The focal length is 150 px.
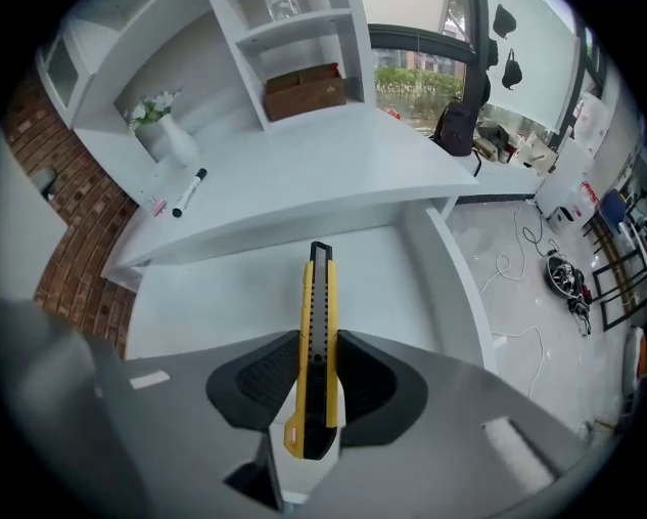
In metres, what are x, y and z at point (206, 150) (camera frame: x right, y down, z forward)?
(-0.436, -0.404, 0.418)

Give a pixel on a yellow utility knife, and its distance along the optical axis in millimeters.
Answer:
(315, 295), 116 millimeters

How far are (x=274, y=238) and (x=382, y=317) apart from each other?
213mm

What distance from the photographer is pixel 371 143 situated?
0.172 metres

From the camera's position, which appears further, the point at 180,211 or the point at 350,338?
the point at 180,211

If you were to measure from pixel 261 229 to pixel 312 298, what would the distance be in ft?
0.582

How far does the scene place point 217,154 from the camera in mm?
331

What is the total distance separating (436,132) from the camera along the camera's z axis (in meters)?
0.717

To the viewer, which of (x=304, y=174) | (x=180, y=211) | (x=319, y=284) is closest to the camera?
(x=319, y=284)

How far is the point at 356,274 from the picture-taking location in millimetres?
223

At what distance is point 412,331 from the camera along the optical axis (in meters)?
0.173

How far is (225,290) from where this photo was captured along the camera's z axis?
255mm

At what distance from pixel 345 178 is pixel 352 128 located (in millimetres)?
165

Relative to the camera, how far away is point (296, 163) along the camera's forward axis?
176 millimetres

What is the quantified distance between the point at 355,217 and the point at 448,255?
14.2cm

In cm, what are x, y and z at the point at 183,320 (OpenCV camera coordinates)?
(-28.7, 12.8, 24.0)

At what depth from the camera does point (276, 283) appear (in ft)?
0.792

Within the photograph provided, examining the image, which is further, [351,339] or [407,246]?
[407,246]
